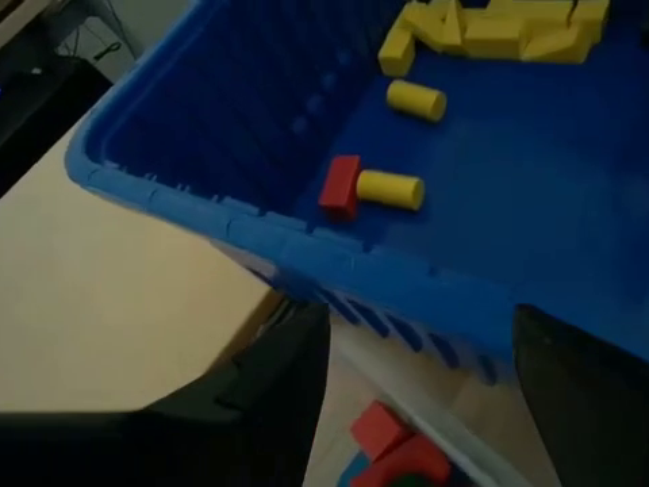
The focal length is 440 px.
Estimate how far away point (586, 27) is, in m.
0.432
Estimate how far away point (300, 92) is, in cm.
43.1
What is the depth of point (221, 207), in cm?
21.6
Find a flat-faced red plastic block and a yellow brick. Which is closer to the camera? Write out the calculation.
Flat-faced red plastic block: pixel (338, 200), depth ~ 43.0 cm
Yellow brick: pixel (396, 54), depth ~ 49.2 cm
Compare the depths: 43.0 < 49.2
Closer to the camera: flat-faced red plastic block
